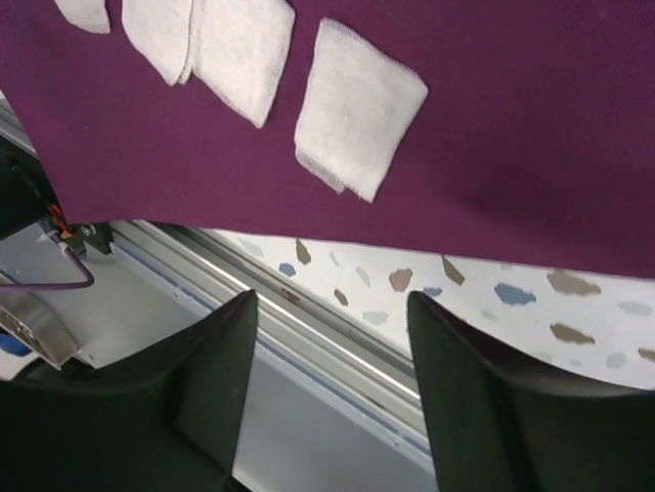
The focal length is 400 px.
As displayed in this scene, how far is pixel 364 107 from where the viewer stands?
6.86 inches

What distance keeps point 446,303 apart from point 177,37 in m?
0.198

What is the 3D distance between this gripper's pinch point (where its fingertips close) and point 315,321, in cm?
15.7

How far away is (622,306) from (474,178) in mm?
84

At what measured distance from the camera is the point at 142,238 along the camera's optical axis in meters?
0.366

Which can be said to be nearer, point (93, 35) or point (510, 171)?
point (510, 171)

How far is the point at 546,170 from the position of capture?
0.152 m

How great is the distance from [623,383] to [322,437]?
11.70 inches

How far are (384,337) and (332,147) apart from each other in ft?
0.440

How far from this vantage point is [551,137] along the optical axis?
144 mm

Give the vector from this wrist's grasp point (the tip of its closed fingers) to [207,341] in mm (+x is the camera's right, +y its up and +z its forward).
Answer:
(-29, -3, -55)

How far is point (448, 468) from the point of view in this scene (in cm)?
9.5

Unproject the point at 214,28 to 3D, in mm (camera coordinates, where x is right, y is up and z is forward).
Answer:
(-57, 106, 189)

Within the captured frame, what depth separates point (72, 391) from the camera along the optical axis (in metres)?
0.044

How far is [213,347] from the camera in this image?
3.70 inches

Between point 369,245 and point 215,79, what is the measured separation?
0.390 feet

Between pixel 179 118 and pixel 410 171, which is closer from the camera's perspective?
pixel 410 171

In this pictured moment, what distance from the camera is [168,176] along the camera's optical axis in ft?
0.932

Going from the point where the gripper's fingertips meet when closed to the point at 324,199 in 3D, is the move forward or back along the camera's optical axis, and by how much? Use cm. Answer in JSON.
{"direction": "forward", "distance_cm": 7.0}

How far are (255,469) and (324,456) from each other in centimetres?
22.0

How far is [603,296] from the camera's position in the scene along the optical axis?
171 millimetres

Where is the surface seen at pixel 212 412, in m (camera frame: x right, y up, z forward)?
(-0.029, -0.037, 0.093)

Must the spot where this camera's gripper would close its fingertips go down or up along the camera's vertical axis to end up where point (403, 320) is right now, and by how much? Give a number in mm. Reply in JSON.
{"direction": "down", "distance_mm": 24}

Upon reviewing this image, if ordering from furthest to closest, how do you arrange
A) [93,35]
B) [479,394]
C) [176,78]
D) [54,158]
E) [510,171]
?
[54,158], [93,35], [176,78], [510,171], [479,394]

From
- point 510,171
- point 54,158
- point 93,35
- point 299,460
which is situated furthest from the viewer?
point 299,460

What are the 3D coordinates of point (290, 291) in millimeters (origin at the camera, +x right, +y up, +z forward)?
(-34, -29, 301)
